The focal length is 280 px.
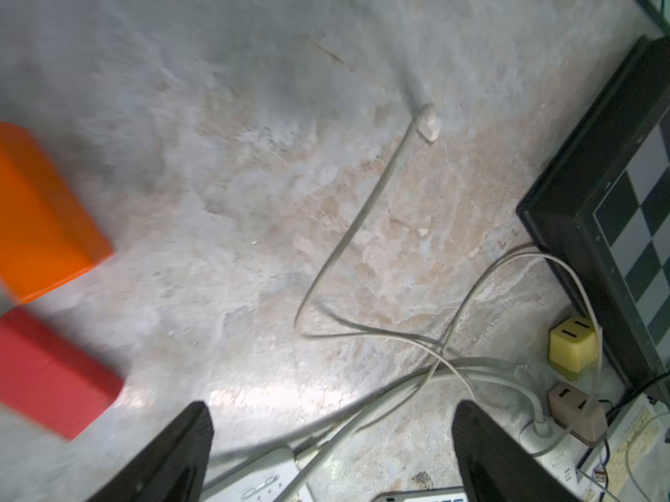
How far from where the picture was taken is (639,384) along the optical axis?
342 mm

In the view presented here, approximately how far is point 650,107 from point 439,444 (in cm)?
30.2

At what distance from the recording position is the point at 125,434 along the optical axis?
16.2cm

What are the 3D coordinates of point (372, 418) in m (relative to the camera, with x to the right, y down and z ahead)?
(0.029, 0.126, 0.225)

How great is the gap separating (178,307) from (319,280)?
0.085 metres

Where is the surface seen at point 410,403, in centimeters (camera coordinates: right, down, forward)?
(6.4, 12.2, 23.9)

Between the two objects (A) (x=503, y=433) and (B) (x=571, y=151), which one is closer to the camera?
(A) (x=503, y=433)

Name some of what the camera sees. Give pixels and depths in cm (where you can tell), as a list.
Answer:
- white cable [351, 226]
- yellow charger [573, 348]: 26.8 cm
- orange block [12, 203]: 10.3 cm
- red block [34, 374]: 12.6 cm

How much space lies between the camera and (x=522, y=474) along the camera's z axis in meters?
0.063

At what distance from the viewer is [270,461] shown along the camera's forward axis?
0.199 m

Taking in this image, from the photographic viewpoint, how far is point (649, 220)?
0.237 meters

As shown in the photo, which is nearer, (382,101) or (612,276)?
(382,101)

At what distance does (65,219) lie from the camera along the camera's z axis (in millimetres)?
113

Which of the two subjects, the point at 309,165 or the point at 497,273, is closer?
the point at 309,165

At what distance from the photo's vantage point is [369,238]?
194mm

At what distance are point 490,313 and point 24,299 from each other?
29.9 centimetres

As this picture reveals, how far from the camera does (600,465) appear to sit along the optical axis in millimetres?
380

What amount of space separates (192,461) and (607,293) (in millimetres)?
322
